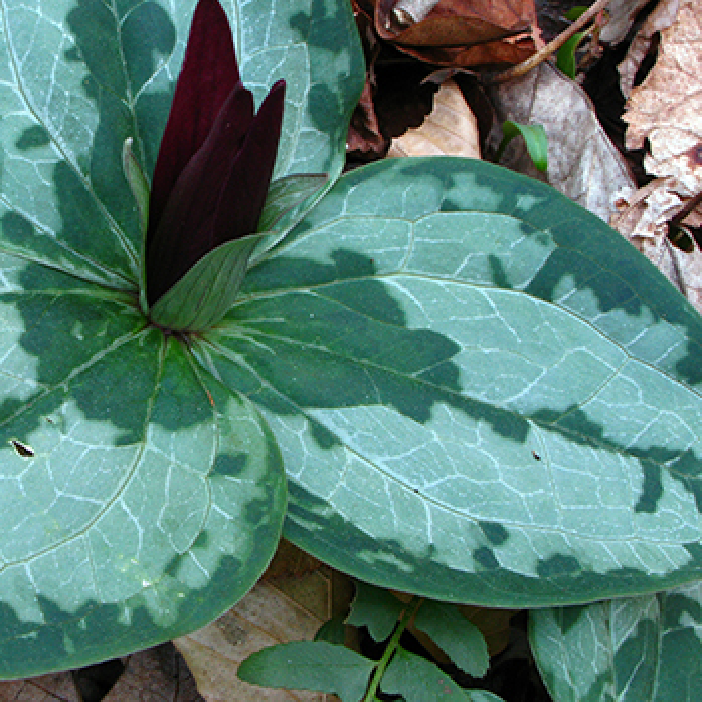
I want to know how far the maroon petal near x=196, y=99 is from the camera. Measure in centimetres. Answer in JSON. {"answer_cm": 18}
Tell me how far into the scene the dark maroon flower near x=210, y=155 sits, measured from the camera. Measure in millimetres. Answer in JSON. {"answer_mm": 175}
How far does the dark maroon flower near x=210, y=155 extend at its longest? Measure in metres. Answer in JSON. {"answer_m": 0.05}
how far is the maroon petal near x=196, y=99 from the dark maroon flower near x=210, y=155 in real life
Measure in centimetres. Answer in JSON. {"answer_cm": 1}
